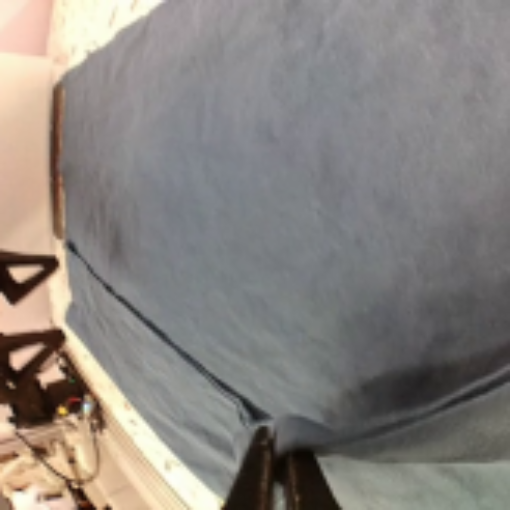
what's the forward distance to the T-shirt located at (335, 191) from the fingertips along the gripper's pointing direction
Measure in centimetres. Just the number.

8.0

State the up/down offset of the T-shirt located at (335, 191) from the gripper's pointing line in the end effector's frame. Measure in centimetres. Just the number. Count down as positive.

-4.8

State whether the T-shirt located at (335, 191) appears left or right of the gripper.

right

